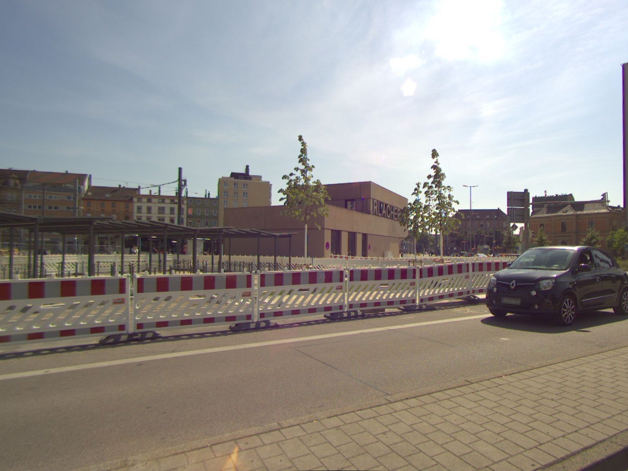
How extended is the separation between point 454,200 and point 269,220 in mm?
15515

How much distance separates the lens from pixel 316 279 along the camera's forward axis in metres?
8.47

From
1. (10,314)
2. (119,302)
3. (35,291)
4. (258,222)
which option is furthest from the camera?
(258,222)

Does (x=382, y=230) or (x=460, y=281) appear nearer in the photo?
(x=460, y=281)

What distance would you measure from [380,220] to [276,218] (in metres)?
13.0

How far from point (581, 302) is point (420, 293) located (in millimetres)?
4939

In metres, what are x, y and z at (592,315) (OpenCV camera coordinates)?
(5.95, 1.64, 7.83)

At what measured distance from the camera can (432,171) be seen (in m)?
17.3

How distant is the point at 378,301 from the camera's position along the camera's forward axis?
9.31m

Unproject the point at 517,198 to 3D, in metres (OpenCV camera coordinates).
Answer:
(15.97, -2.77, 29.31)

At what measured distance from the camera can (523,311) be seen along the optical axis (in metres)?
8.55

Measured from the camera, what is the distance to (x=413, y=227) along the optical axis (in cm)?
2338

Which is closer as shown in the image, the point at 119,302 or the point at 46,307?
the point at 46,307

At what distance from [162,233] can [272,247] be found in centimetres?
1418

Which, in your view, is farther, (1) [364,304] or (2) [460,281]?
(2) [460,281]

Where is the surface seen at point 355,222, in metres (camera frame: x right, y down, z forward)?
(3.45, -1.04, 32.17)

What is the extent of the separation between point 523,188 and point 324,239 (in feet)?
52.8

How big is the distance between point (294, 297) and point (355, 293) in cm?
215

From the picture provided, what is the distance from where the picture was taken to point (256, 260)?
2544 cm

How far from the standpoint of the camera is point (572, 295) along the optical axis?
738 centimetres

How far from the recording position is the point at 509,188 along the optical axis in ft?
95.8

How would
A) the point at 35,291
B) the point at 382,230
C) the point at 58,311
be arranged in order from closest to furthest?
the point at 35,291 < the point at 58,311 < the point at 382,230

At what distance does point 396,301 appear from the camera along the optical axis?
9.70 m
